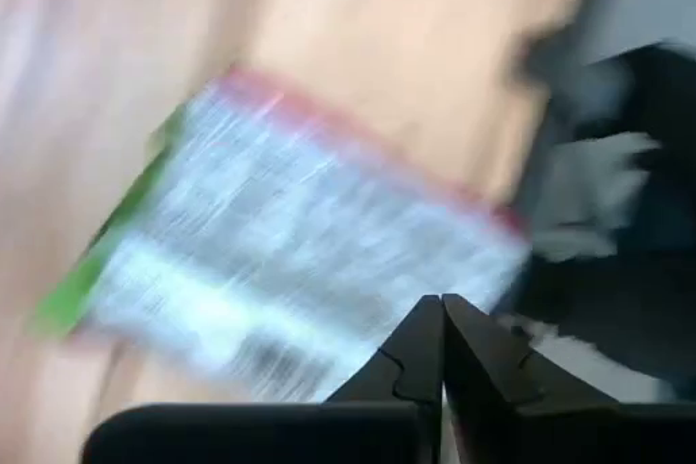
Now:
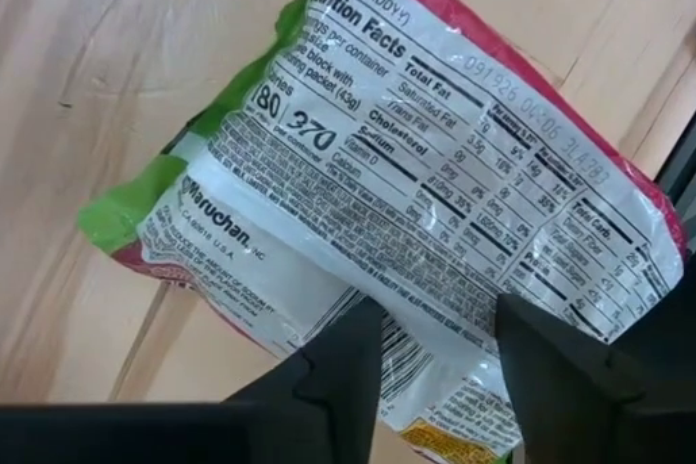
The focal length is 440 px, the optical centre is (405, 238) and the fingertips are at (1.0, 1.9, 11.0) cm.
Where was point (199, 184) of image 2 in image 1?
[129, 257]
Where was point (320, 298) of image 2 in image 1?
[242, 322]
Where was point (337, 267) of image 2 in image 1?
[248, 297]
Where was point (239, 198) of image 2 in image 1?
[162, 260]
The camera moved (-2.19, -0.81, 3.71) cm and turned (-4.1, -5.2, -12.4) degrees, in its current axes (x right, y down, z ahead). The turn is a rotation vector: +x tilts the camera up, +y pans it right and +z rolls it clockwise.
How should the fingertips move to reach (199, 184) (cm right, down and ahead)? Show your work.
Match in image 1: (129, 257)
Lens distortion: small, but there's too little parallax to triangulate reliably
Depth by eye: about 10.3 cm
Right of the camera = (x - centre x) * depth / focal length = (199 - 405) * 10.3 / 440 = -4.8 cm
Down from the camera = (y - centre y) * depth / focal length = (184 - 238) * 10.3 / 440 = -1.3 cm
From the fingertips = (right, down, depth) - fingertips = (-4.8, -1.3, 10.3) - (1.0, 1.9, 11.0) = (-5.8, -3.2, -0.7) cm
Is that point where the fingertips would close? no
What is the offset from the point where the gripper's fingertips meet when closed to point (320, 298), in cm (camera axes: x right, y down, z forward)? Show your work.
Match in image 1: (242, 322)
Lens distortion: small
Corrected for the turn = (242, 322) rotated by (4.1, 5.2, 12.4) degrees = (277, 257)
Disparity in x = 277 - 320 = -43 px
Pixels from centre = 277 - 405 = -128 px
Depth = (focal length * move right - pixels from centre * move ahead) / disparity = (440 * (-2.19) - (-128) * 3.71) / (-43) = (-963.6 - (-474.88)) / (-43) = -488.72 / (-43) = 11.4 cm
Right of the camera = (x - centre x) * depth / focal length = (320 - 405) * 11.4 / 440 = -2.2 cm
Down from the camera = (y - centre y) * depth / focal length = (298 - 238) * 11.4 / 440 = 1.6 cm
From the fingertips = (right, down, depth) - fingertips = (-2.2, 1.6, 11.4) - (1.0, 1.9, 11.0) = (-3.2, -0.3, 0.4) cm
Is that point where the fingertips would close? maybe
